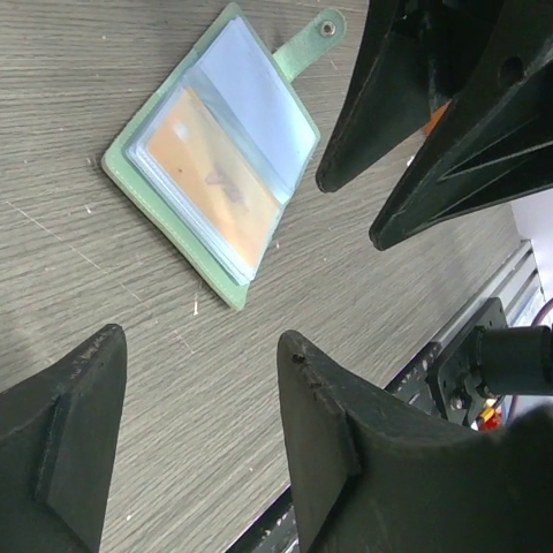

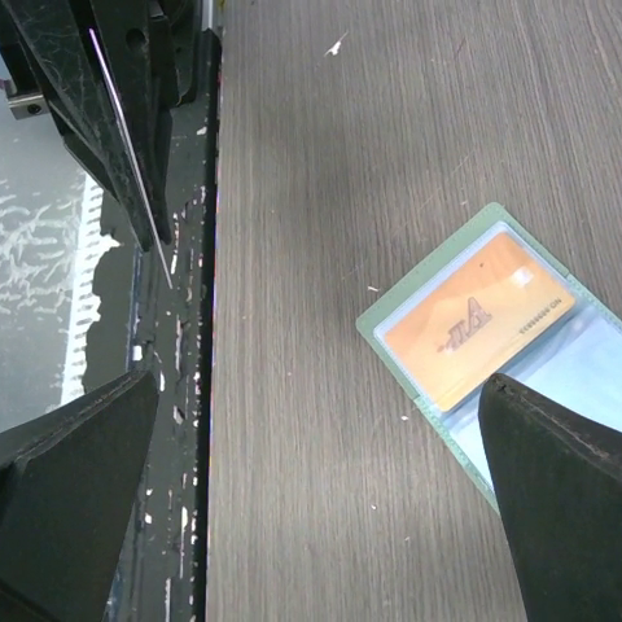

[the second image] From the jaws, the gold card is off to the right as seen in the photo.
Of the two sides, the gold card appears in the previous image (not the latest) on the left.
